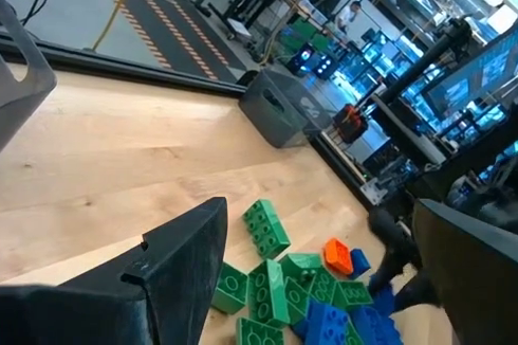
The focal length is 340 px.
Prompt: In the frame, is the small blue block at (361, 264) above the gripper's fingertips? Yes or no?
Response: No

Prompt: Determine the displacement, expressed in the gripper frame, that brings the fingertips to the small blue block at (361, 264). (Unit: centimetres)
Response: Right 9.4cm; down 25.4cm; forward 31.2cm

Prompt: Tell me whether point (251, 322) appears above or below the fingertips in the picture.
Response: Below

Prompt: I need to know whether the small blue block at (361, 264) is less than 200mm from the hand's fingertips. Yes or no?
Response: No

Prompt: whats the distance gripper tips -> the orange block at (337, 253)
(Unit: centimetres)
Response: 39.2cm

